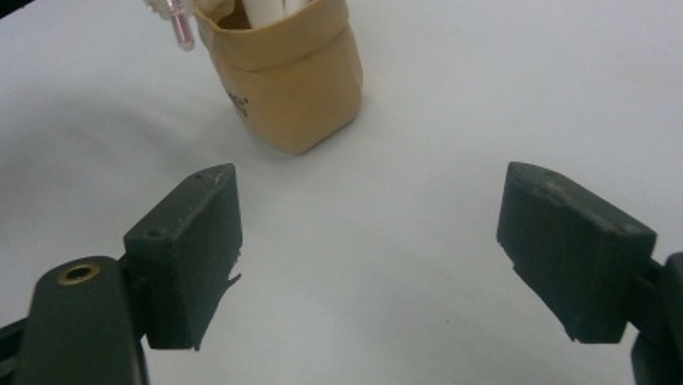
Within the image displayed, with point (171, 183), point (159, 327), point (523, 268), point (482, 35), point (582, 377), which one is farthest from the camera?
point (482, 35)

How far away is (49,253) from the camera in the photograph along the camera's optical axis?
0.647 ft

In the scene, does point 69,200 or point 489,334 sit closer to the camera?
point 489,334

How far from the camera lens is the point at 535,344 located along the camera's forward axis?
134 millimetres

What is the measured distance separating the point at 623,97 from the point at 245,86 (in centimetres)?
19.1

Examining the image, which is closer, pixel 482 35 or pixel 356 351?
pixel 356 351

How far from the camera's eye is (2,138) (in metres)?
0.266

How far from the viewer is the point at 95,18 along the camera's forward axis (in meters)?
0.354

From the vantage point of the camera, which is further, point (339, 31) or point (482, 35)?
point (482, 35)

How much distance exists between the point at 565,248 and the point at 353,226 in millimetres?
104

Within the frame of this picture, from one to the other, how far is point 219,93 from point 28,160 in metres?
0.133

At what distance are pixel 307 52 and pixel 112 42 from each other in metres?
0.254

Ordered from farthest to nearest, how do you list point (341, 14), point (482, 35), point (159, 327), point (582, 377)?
point (482, 35)
point (341, 14)
point (582, 377)
point (159, 327)

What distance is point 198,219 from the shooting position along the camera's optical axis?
77 mm

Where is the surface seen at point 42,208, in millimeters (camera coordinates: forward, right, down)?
(218, -175, 10)

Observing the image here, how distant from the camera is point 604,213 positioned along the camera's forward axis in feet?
0.243

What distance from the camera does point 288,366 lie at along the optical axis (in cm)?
14.4

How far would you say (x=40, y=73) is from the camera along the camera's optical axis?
1.023 feet

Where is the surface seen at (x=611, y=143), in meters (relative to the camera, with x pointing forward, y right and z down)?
(0.176, 0.129, -0.023)

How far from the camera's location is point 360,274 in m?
0.161

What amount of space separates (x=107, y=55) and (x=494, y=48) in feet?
0.988

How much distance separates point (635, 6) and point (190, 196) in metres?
0.286

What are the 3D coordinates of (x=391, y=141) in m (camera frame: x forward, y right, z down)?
(0.200, 0.027, -0.027)
